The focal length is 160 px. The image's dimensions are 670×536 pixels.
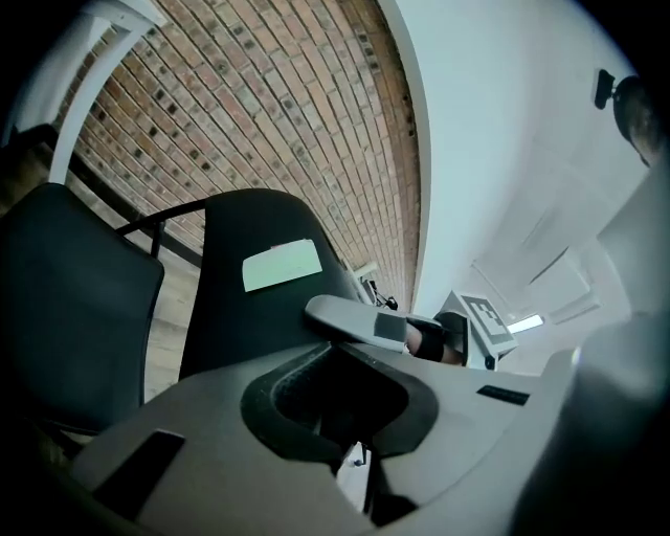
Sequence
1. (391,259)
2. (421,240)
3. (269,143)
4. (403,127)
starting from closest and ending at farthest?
(269,143), (403,127), (421,240), (391,259)

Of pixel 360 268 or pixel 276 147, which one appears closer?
pixel 276 147

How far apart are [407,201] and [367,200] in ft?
1.09

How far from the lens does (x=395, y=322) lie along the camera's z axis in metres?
0.10

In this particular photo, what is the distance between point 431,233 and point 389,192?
53.7 centimetres

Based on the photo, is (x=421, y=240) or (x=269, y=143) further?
(x=421, y=240)

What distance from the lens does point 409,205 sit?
3.349 ft

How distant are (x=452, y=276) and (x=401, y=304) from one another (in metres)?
1.05

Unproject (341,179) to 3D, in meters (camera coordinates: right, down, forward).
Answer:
(0.041, -0.423, 0.732)

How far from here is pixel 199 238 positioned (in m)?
0.66

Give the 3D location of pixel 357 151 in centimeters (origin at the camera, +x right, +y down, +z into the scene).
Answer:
(11.3, -53.1, 64.5)

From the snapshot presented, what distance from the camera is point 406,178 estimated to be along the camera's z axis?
2.769ft

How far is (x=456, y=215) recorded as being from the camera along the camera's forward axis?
1.06 metres

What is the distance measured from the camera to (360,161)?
690 mm

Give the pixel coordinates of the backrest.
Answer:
(262, 313)

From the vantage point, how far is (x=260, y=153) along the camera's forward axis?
0.52m

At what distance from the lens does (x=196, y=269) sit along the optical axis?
0.73m

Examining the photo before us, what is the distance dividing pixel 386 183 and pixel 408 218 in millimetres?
401
